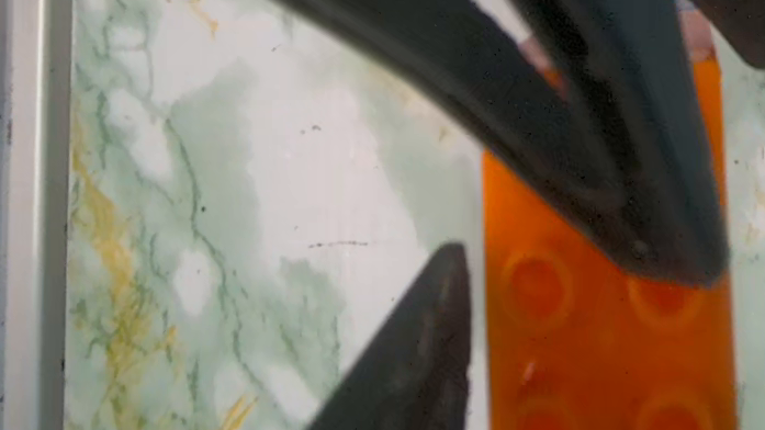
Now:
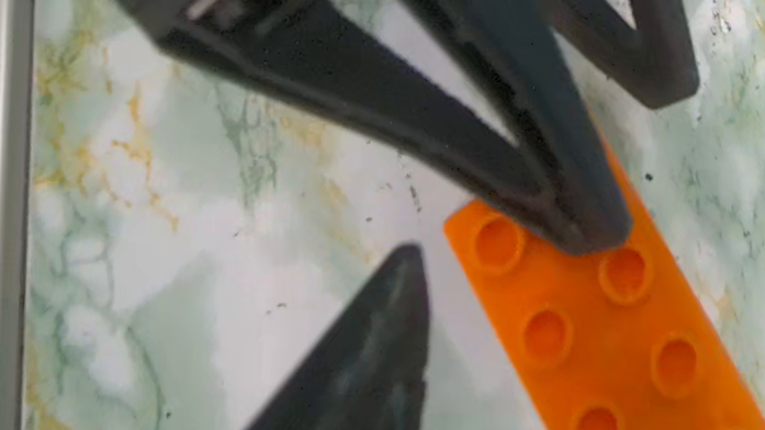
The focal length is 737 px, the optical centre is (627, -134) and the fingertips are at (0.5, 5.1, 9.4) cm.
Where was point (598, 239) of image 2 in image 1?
[675, 270]
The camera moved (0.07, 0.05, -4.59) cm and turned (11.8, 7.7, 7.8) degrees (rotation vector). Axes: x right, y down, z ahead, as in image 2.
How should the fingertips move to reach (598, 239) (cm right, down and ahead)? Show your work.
Same point in image 1: (675, 270)
Lens distortion: small
Corrected for the turn = (675, 270) rotated by (-11.8, -7.7, -7.8) degrees = (649, 487)
Parallax in y = 487 - 239 = 248 px
Pixels from centre = 487 - (-134) = 621 px
Depth = (focal length · move down - pixels from centre · move ahead) / parallax = (737 · 0.05 - 621 · (-4.59)) / 248 = (36.85 - (-2850.39)) / 248 = 2887.24 / 248 = 11.6 cm
Right of the camera ≈ -0.5 cm
Down from the camera ≈ 5.5 cm
From the fingertips = (right, down, depth) - fingertips = (-0.5, 5.5, 11.6) - (0.5, 5.1, 9.4) = (-1.0, 0.4, 2.2) cm
Between the fingers? no
